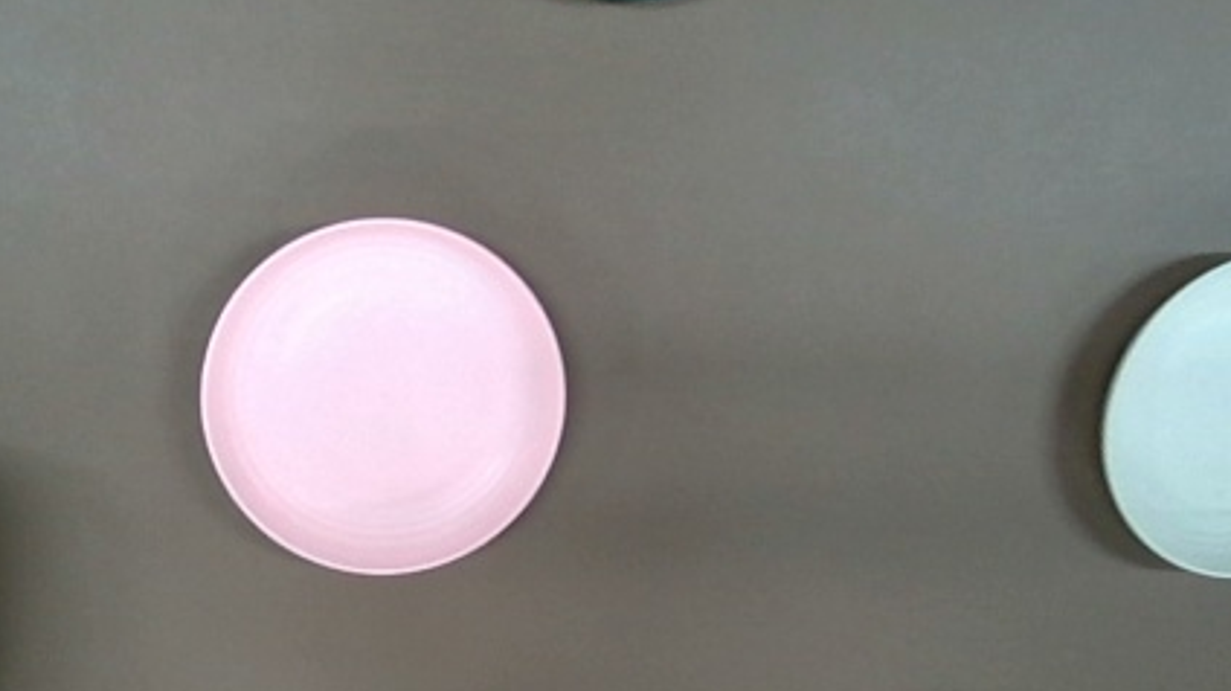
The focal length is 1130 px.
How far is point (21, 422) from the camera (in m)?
0.63
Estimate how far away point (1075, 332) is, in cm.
66.3
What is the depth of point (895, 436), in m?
0.67
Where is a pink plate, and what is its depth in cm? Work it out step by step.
Pixel: (378, 370)
Opposite edges: (201, 396), (564, 396)
Size in the image = 564 - 201 = 363 px
True size ≈ 20.1 cm
Distance = focal length · true size / size in the image = 1130 · 20.1 / 363 = 62.6 cm
